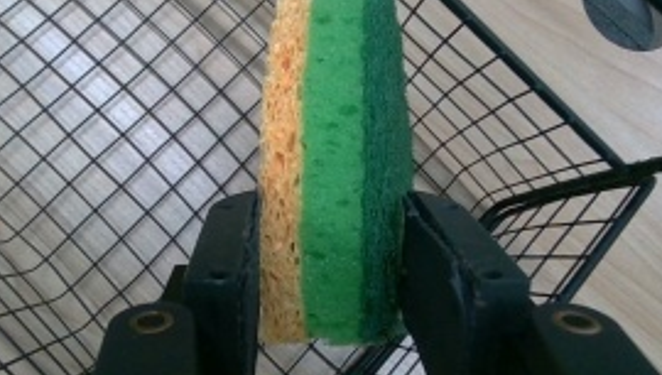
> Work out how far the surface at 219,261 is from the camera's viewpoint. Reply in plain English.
From where the picture was taken, the surface at 219,261 is about 77 millimeters away.
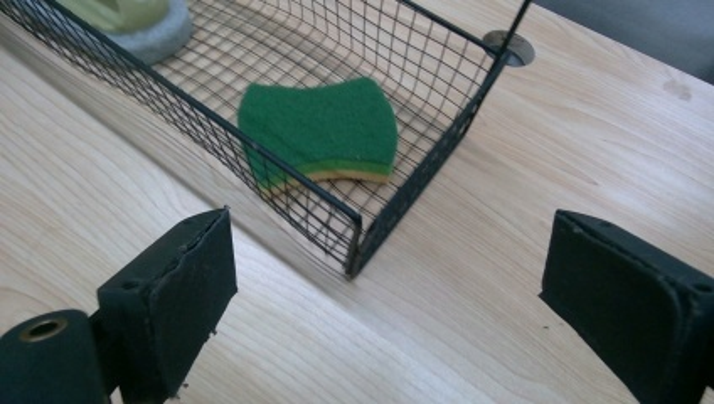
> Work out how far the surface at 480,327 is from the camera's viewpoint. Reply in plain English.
From where the picture was taken, the surface at 480,327 is about 208 millimeters away.
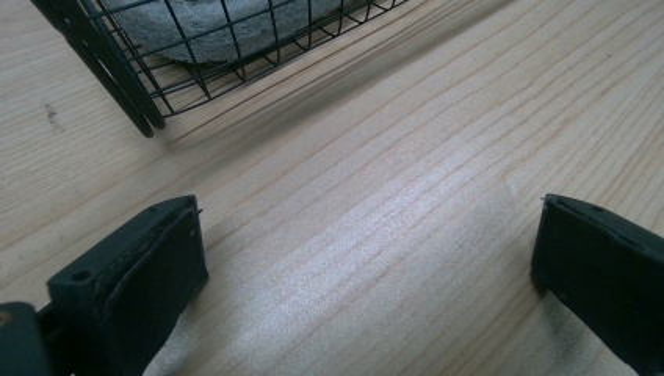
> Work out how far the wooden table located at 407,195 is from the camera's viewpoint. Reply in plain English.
From where the picture was taken, the wooden table located at 407,195 is about 108 millimeters away.
